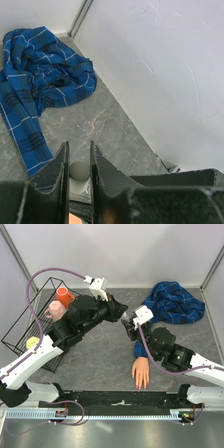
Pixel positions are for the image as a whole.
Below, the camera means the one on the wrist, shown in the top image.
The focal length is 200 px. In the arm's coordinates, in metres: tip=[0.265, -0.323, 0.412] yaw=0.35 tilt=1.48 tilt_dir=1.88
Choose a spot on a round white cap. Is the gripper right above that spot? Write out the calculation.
Round white cap: at (80, 170)
Where the gripper would land: (7, 218)
Error right in the image ~ 0.000 m
Error up in the image ~ -0.017 m (measured in the arm's xy plane; from this camera angle, the point appears above the landing spot)
Image right, in the arm's axes = (cos(yaw), sin(yaw)) = (cos(0.35), sin(0.35)) = (0.939, 0.343)
Image up, in the arm's axes = (-sin(yaw), cos(yaw)) = (-0.343, 0.939)
Move = error right * image right + error up * image up = 0.000 * (0.939, 0.343) + (-0.017) * (-0.343, 0.939) = (0.006, -0.016) m
Target = tip + move = (0.265, -0.323) + (0.006, -0.016) = (0.271, -0.339) m
Distance to move = sqrt(0.006**2 + (-0.016)**2) = 0.017 m
Lined up (within 0.02 m)? 0.017 < 0.02, so yes
